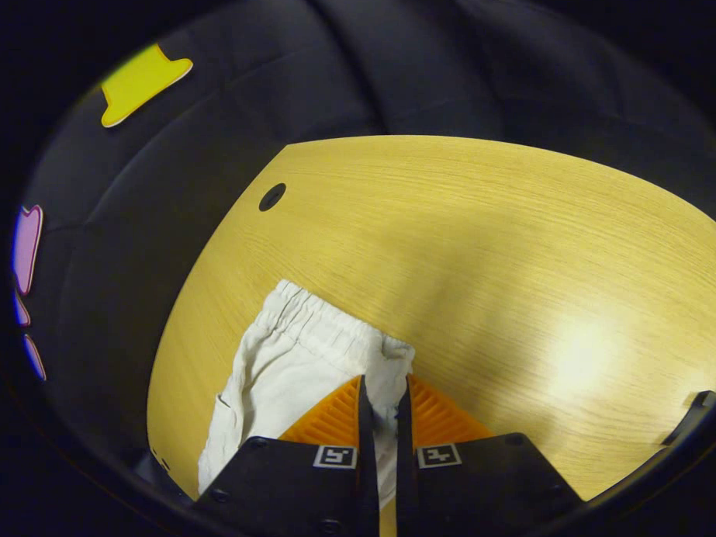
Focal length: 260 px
Prompt: Say which is nearer to the lens: the spot at column 421, row 258 or the spot at column 518, row 258.
Response: spot at column 518, row 258

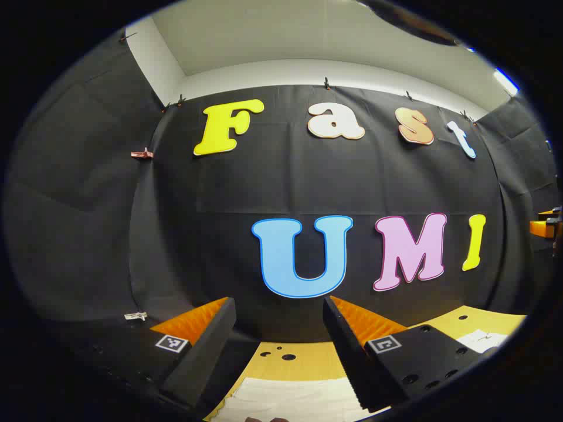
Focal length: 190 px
Prompt: Say which is nearer to the lens: the spot at column 152, row 170 or the spot at column 413, row 252.
Response: spot at column 413, row 252

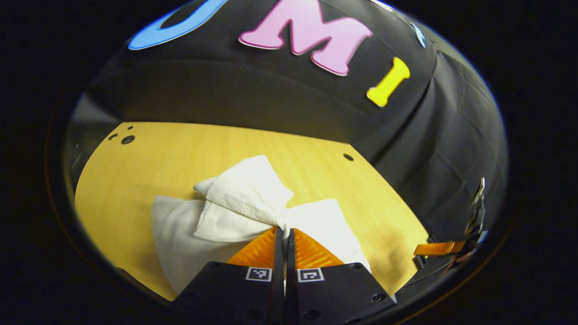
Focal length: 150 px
Prompt: Say which is nearer to the lens: the spot at column 245, row 170 or the spot at column 244, row 60.
Response: spot at column 245, row 170

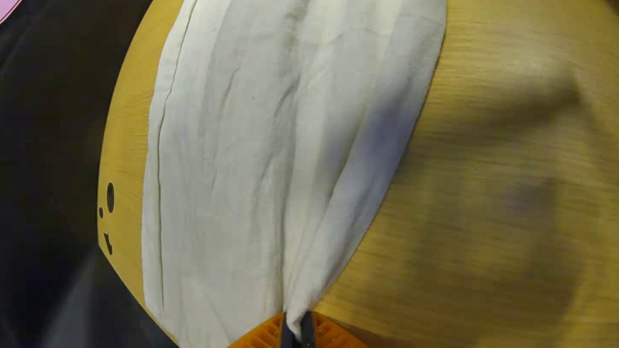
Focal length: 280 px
Prompt: Say which is nearer to the lens: the spot at column 224, row 124 or the spot at column 165, row 199.
Response: spot at column 224, row 124

